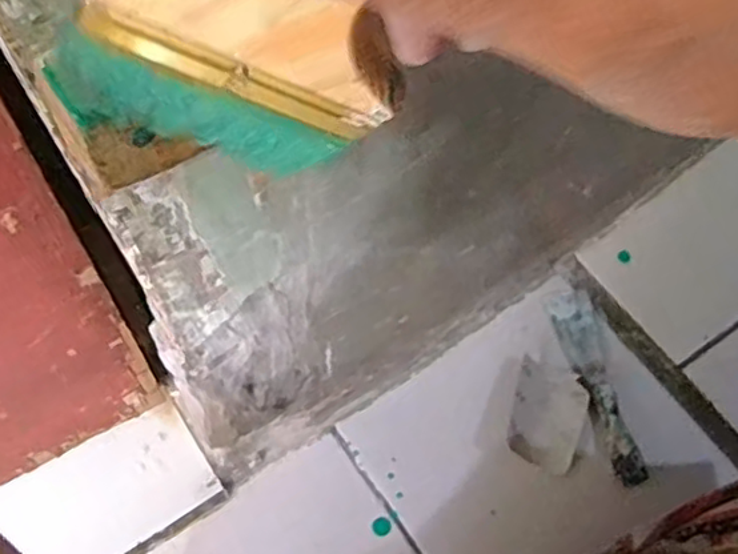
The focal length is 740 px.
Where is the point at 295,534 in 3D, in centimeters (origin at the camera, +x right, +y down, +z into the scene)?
(-6.6, 23.0, 66.3)

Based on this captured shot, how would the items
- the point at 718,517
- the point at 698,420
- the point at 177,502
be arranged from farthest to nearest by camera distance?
1. the point at 698,420
2. the point at 177,502
3. the point at 718,517

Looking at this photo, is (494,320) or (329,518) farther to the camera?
(494,320)

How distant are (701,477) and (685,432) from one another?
4.7 centimetres

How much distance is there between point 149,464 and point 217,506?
7.3 cm

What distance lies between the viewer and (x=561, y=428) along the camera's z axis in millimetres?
719

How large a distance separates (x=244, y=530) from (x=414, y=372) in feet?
0.722

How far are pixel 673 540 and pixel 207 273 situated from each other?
0.352 m

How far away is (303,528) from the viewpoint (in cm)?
66.8

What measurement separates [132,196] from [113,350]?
0.256 metres

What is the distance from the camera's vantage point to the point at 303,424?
2.296 feet

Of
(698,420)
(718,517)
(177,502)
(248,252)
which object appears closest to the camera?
(248,252)

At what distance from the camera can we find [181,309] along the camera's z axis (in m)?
0.390

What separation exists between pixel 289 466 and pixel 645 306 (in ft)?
1.326

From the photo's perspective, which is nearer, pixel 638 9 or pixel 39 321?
pixel 638 9

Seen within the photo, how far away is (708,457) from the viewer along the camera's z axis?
722 millimetres

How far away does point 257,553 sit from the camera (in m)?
0.648

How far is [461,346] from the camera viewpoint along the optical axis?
2.501ft

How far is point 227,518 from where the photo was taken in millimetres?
655

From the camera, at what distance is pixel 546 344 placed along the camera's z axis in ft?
2.512

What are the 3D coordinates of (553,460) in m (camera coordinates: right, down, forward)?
(0.175, 0.174, 0.707)

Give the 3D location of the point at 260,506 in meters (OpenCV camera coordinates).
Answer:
(-0.097, 0.206, 0.667)

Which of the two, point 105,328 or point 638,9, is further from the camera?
point 105,328
